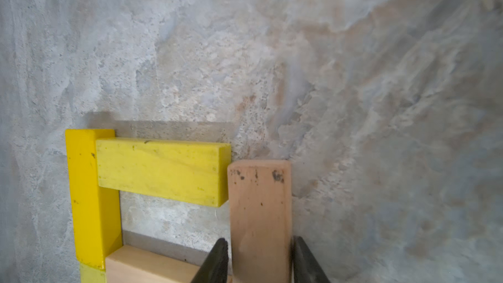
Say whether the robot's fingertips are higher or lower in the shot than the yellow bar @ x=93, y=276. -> higher
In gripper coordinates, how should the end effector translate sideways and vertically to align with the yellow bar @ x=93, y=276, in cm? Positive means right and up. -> (-12.1, -5.6)
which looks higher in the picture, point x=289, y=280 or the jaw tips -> the jaw tips
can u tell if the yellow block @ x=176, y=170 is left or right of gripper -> left
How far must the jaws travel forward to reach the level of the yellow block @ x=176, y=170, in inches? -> 0.8
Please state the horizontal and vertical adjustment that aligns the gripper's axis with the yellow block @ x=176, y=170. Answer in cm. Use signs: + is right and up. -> (-4.5, 2.9)
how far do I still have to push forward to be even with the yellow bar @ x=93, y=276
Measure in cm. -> 1.6
